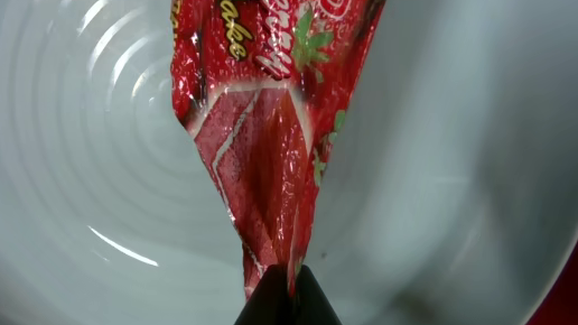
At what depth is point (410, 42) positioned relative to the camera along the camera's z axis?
91mm

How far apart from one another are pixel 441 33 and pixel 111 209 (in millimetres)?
101

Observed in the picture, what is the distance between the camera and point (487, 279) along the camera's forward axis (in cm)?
10.2

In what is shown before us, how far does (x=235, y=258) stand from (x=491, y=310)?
0.073 metres

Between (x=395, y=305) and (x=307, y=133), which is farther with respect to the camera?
(x=395, y=305)

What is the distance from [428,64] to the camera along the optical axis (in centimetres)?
9.1

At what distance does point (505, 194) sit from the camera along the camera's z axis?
97mm

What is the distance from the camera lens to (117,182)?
101 mm

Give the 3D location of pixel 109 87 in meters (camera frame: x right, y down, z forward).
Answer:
(-0.048, -0.020, 0.096)

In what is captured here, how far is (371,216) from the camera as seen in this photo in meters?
0.098

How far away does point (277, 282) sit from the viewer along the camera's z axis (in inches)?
3.17

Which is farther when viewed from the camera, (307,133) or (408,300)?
(408,300)

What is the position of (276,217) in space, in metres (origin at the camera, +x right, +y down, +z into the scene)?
(-0.003, 0.013, 0.084)

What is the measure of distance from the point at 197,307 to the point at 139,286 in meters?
0.018

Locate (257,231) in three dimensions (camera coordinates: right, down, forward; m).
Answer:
(-0.007, 0.016, 0.086)

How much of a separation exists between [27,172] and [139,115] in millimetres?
38

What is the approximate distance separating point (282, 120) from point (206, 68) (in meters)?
0.021

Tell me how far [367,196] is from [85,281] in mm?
86

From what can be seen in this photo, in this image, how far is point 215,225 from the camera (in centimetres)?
10.2

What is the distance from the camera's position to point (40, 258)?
0.108 meters
